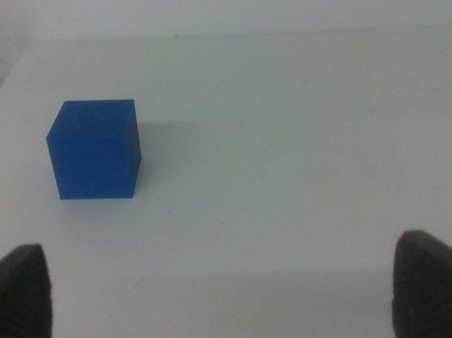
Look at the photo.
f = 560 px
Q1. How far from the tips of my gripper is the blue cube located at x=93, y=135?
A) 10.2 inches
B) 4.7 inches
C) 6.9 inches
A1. A) 10.2 inches

